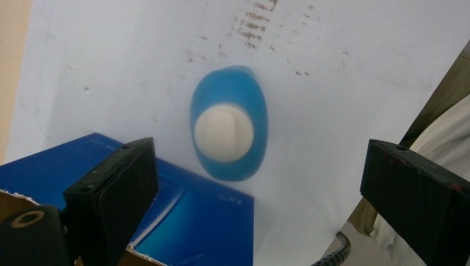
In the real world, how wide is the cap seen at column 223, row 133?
About 3.2 centimetres, judging by the image.

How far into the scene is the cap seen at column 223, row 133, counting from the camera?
I'd say 12.4 centimetres.

